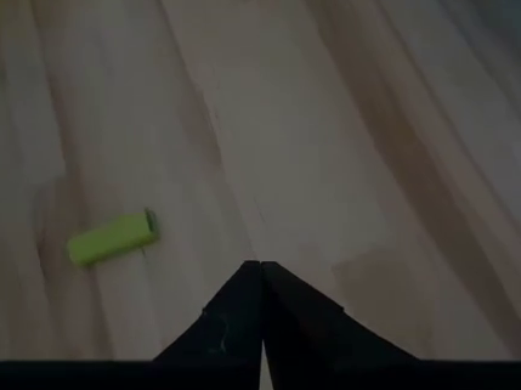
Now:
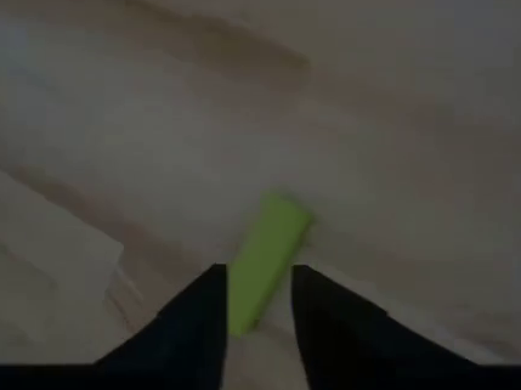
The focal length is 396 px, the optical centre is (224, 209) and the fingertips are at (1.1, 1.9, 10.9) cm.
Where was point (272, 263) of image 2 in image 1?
[116, 241]
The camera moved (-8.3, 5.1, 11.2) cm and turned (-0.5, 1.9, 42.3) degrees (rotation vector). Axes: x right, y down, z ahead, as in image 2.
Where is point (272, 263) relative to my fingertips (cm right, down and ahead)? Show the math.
In image 1: (116, 241)
Lens distortion: small
With the camera's turn undone = (116, 241) rotated by (0.5, -1.9, -42.3) degrees = (152, 307)
Disparity in x = 152 − 272 = -120 px
Pixels from centre = 152 − 224 = -72 px
Depth = (focal length × move right − pixels from centre × move ahead) ÷ disparity = (396 × (-8.3) − (-72) × 11.2) ÷ (-120) = (-3286.8 − (-806.4)) ÷ (-120) = -2480.4 ÷ (-120) = 20.7 cm
Right of the camera = (x − centre x) × depth ÷ focal length = (272 − 224) × 20.7 ÷ 396 = 2.5 cm
Down from the camera = (y − centre y) × depth ÷ focal length = (263 − 209) × 20.7 ÷ 396 = 2.8 cm
From the fingertips = (right, down, depth) − fingertips = (2.5, 2.8, 20.7) − (1.1, 1.9, 10.9) = (1.4, 0.9, 9.8) cm
Between the fingers? no
